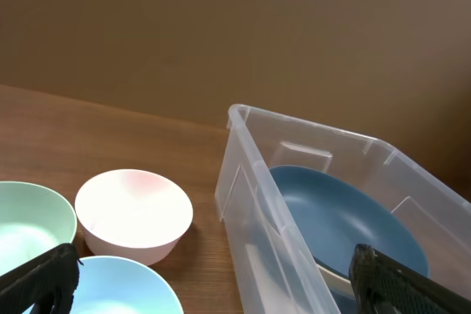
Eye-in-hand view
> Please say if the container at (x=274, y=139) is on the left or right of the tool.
right
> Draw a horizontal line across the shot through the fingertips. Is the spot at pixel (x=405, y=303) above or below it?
Below.
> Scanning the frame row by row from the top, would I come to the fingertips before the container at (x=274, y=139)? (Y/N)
N.
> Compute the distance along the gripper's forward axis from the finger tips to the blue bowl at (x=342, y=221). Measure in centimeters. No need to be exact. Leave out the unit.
25
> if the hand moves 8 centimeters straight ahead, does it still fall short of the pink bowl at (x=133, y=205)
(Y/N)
Y.
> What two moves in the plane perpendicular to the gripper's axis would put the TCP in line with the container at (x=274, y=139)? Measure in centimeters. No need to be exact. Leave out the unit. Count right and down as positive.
8, 9
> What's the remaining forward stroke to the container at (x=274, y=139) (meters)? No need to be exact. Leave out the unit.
0.31
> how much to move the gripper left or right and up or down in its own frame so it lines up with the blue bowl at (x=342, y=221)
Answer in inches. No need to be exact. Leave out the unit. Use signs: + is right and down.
7, 7
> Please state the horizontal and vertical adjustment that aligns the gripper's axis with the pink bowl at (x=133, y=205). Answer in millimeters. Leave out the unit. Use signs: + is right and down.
-101, 131
